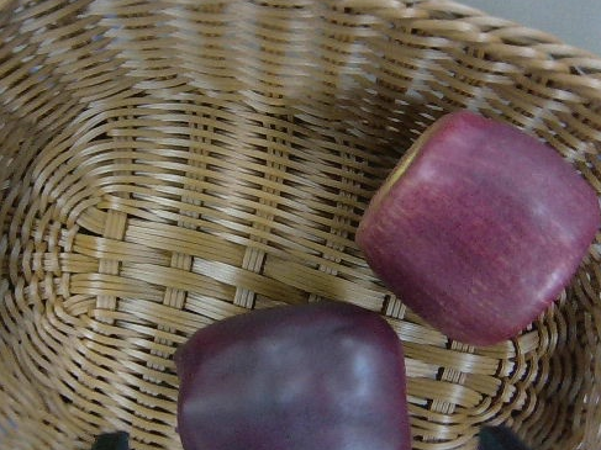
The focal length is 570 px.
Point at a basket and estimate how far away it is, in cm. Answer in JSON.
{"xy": [130, 143], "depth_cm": 24.8}
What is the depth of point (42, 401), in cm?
25.1
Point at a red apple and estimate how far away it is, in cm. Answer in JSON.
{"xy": [479, 228], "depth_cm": 18.0}
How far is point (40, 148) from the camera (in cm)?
24.8
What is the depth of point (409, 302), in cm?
20.8
